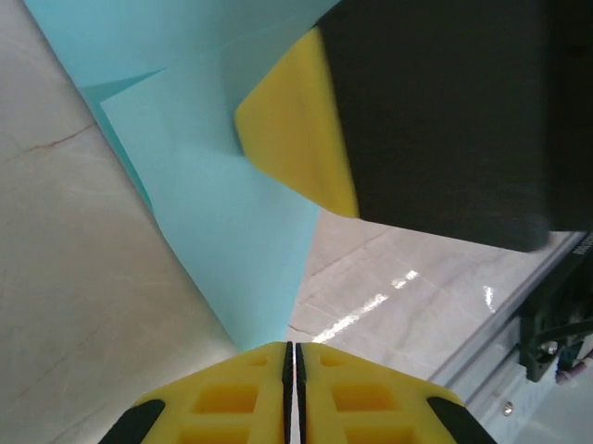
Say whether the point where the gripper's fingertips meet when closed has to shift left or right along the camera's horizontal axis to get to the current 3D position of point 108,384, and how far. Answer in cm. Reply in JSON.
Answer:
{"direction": "left", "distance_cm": 4.6}

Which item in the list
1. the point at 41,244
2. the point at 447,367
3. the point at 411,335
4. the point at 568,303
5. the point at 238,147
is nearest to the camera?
the point at 41,244

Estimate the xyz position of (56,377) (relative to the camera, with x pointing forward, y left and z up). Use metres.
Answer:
(0.082, 0.054, -0.035)

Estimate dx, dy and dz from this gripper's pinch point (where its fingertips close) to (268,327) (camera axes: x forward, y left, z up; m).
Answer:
(0.023, 0.008, 0.002)

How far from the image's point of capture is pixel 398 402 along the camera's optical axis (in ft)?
0.20

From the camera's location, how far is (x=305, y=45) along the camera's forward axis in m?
0.06

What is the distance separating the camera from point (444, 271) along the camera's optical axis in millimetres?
173

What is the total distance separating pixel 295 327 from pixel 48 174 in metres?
0.08

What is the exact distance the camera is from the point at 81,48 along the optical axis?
0.07 m

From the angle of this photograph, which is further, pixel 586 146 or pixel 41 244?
pixel 41 244

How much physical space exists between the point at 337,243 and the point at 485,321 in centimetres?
13.9

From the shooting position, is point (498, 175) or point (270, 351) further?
point (270, 351)

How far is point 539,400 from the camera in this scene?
295 millimetres

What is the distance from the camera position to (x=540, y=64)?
44mm

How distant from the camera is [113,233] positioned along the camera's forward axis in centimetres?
8.4

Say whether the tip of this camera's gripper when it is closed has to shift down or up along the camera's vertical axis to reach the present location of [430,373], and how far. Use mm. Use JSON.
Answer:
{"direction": "down", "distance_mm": 42}

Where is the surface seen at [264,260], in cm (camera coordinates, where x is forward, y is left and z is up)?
(11.0, 0.8, -1.1)

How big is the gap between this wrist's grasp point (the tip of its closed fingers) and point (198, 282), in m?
0.03

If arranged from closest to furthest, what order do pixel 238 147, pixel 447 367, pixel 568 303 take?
pixel 238 147 → pixel 447 367 → pixel 568 303

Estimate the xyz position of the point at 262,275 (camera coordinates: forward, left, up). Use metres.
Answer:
(0.111, 0.009, -0.016)

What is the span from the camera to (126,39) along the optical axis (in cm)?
7.7

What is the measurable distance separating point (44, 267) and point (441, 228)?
81 millimetres

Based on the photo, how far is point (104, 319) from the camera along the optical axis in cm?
8.6

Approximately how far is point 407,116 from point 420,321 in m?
0.13

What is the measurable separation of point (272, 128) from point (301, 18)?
4.4 centimetres

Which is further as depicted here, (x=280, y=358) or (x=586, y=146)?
(x=280, y=358)

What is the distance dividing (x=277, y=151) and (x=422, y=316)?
0.411 feet
